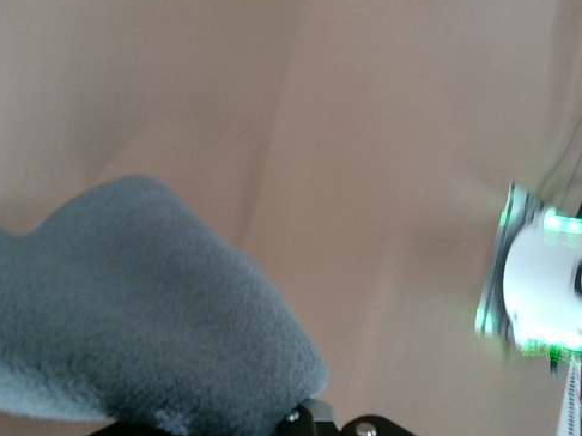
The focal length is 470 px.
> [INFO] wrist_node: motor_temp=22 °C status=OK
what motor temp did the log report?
22 °C
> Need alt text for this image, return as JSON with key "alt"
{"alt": "Blue-grey fuzzy fabric in front of a beige-brown surface, with a white device lit by green lights at the right"}
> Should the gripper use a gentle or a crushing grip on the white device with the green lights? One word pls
Gentle
> depth from camera for the point at (382, 35)
Reply in plain English.
The point at (382, 35) sits about 18.3 in away.
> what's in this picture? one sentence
A fuzzy blue-grey cloth is close to the camera at the lower left, with a white device glowing green at the right edge against a plain beige-brown background.
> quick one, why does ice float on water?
Ice is less dense than liquid water because its molecules spread into an open crystal structure when it freezes.
> Taking depth into account, what's the distance between the towel @ (114, 306) and the point at (229, 72)? Reply in plain English.
I get 10.7 in.
> Checking: how far is the towel @ (114, 306) from my camera right now? Reply in plain English.
Its depth is about 6.0 in.
> Compute the depth of the point at (495, 163) in camera coordinates. Reply in plain English.
The point at (495, 163) sits about 22.5 in away.
